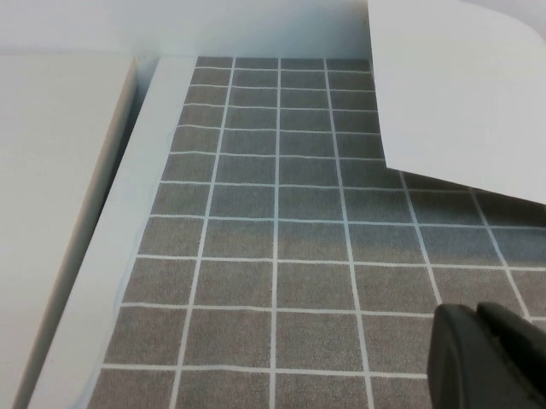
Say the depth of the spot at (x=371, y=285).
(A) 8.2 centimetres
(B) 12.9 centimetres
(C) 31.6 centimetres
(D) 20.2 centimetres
C

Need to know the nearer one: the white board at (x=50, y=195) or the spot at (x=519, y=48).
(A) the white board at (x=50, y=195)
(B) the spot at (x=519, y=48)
A

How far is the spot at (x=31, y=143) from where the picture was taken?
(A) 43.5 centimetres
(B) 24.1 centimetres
A

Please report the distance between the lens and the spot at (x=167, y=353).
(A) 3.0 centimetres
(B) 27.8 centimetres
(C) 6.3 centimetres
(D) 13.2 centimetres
B

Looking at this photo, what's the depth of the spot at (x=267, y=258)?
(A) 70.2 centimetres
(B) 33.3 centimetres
B

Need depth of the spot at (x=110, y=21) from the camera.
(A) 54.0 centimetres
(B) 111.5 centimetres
A

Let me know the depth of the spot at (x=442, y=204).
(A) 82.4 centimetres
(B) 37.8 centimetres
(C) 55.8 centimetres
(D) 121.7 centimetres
B

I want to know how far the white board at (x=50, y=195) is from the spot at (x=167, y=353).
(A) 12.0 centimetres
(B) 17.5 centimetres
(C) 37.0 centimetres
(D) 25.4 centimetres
B

